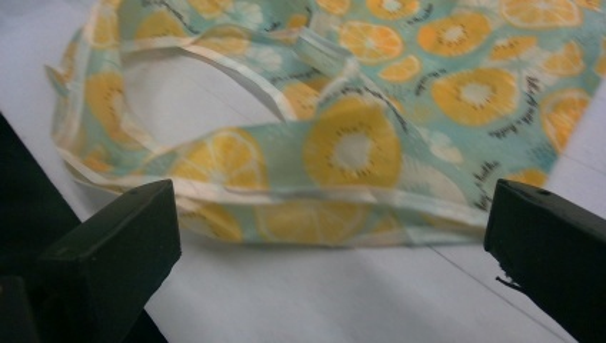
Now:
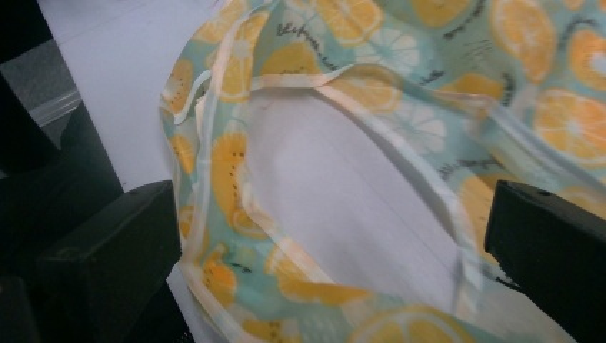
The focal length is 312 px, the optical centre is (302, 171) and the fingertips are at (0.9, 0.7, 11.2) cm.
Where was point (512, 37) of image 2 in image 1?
out of view
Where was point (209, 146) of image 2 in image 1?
[83, 76]
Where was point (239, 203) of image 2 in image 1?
[119, 124]
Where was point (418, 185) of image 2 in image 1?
[255, 92]
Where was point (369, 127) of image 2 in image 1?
[222, 65]
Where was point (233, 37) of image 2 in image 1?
[100, 4]
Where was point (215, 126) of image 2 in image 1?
[89, 66]
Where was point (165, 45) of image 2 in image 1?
[60, 37]
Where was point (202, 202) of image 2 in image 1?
[75, 107]
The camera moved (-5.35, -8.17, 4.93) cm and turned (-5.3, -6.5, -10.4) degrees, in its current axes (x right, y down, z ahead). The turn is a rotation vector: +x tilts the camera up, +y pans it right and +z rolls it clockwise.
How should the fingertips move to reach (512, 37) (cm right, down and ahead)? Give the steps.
Same point in image 1: out of view, so can't triangulate
Estimated depth ~ 16.9 cm
Right of the camera = (x - centre x) * depth / focal length = (512 - 302) * 16.9 / 312 = 11.4 cm
Down from the camera = (y - centre y) * depth / focal length = (37 - 171) * 16.9 / 312 = -7.3 cm
Offset = (right, down, depth) - fingertips = (11.4, -7.3, 16.9) - (0.9, 0.7, 11.2) = (10.5, -8.0, 5.7) cm
Is that point where the fingertips would close? no
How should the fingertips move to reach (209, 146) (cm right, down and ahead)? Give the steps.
Same point in image 1: (83, 76)
Lens distortion: small
Corrected for the turn = (83, 76) rotated by (5.3, 6.5, 10.4) degrees = (147, 17)
Parallax in y = 17 - 146 = -129 px
Pixels from centre = 17 - 171 = -154 px
Depth = (focal length * move down - pixels from centre * move ahead) / parallax = (312 * (-8.17) - (-154) * 4.93) / (-129) = (-2549.04 - (-759.22)) / (-129) = -1789.82 / (-129) = 13.9 cm
Right of the camera = (x - centre x) * depth / focal length = (209 - 302) * 13.9 / 312 = -4.1 cm
Down from the camera = (y - centre y) * depth / focal length = (146 - 171) * 13.9 / 312 = -1.1 cm
Offset = (right, down, depth) - fingertips = (-4.1, -1.1, 13.9) - (0.9, 0.7, 11.2) = (-5.0, -1.8, 2.7) cm
Is that point where the fingertips would close? no
